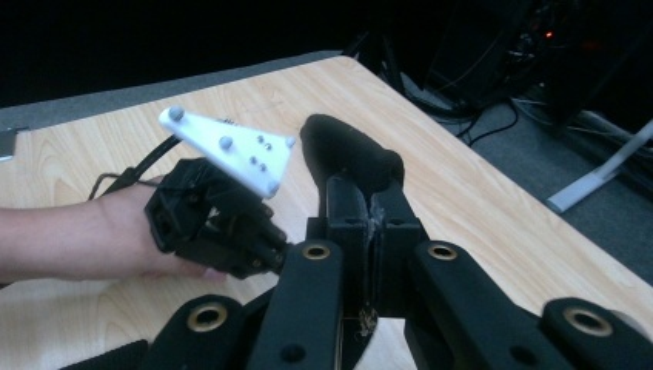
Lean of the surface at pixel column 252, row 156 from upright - 45 deg
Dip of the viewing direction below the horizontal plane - 48 deg
